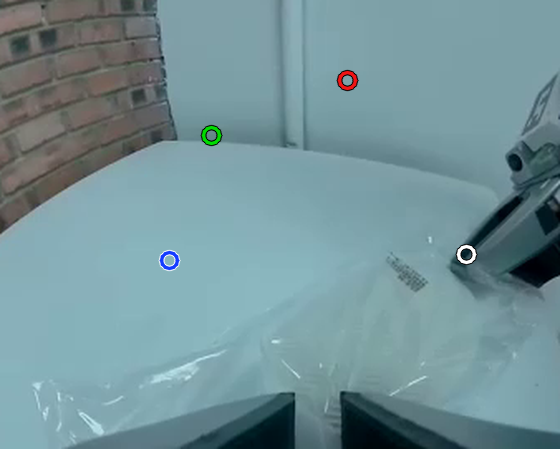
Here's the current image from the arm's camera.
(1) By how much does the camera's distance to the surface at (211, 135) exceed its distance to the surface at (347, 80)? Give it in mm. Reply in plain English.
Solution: The surface at (211, 135) is farther from the camera than the surface at (347, 80) by 221 millimeters.
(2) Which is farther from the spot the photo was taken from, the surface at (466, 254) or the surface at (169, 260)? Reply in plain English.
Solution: In terms of distance to the camera, between the surface at (466, 254) and the surface at (169, 260) the larger belongs to the surface at (169, 260).
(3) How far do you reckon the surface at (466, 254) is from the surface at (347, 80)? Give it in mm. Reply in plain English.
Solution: The surface at (466, 254) and the surface at (347, 80) are 443 millimeters apart.
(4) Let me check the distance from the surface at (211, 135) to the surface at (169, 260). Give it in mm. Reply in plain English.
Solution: The real-world distance between the surface at (211, 135) and the surface at (169, 260) is approximately 546 millimeters.
